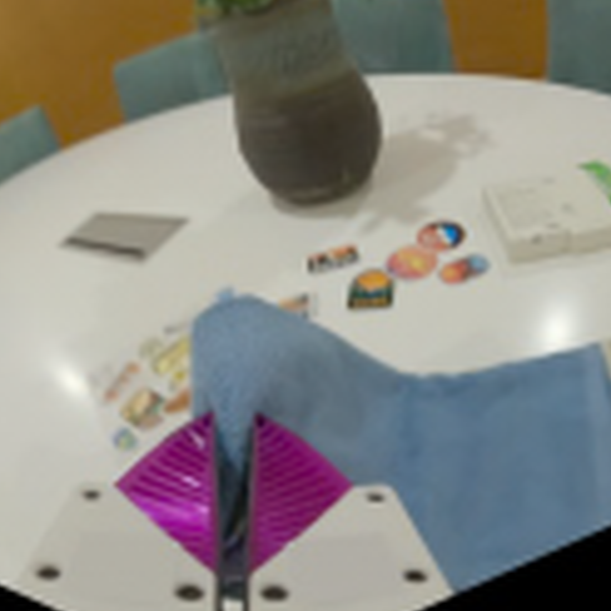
**Question:** The white round table at pixel (x=32, y=370) and the blue towel at pixel (x=479, y=434): distance? (Unit: inches) Number only.
**Answer:** 20.9

**Question:** How far does the dark tablet at pixel (x=121, y=235) lie from the point of view of this shot? (Unit: inches) Number only.
**Answer:** 27.7

**Question:** How far is it from the spot at pixel (x=96, y=230) over to the spot at pixel (x=260, y=32)? (Unit: inches) Number only.
**Answer:** 20.2

**Question:** Depth comparison between the spot at pixel (x=96, y=230) and the blue towel at pixel (x=479, y=434): which is farther?
**Answer:** spot at pixel (x=96, y=230)

**Question:** Tell me the distance from the viewpoint to the spot at pixel (x=126, y=111). (Unit: inches) Number only.
**Answer:** 63.7

**Question:** Figure out the depth difference between the spot at pixel (x=355, y=27) and the closer white round table at pixel (x=32, y=370)
(Unit: inches) Number only.
**Answer:** 30.0

